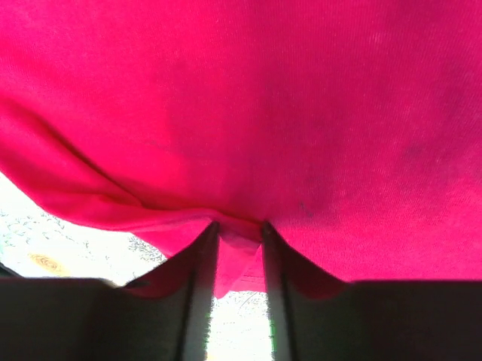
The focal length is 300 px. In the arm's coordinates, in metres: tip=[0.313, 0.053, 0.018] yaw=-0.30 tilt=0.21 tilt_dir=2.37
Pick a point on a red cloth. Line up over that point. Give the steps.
Red cloth: pixel (324, 119)
Going straight down, the gripper lands at: (238, 221)
Error right in the picture ≈ 0.031 m
Error up in the picture ≈ 0.063 m
Picture right, in the arm's axes = (cos(yaw), sin(yaw)) = (cos(-0.30), sin(-0.30)) = (0.955, -0.296)
Picture up, in the arm's axes = (-sin(yaw), cos(yaw)) = (0.296, 0.955)
Move = error right × picture right + error up × picture up = 0.031 × (0.955, -0.296) + 0.063 × (0.296, 0.955) = (0.048, 0.051) m
New position = tip + move = (0.313, 0.053) + (0.048, 0.051) = (0.361, 0.104) m
Distance to move = √(0.048² + 0.051²) = 0.070 m
Lined up to begin with (within 0.02 m)? 0.070 ≥ 0.02, so no
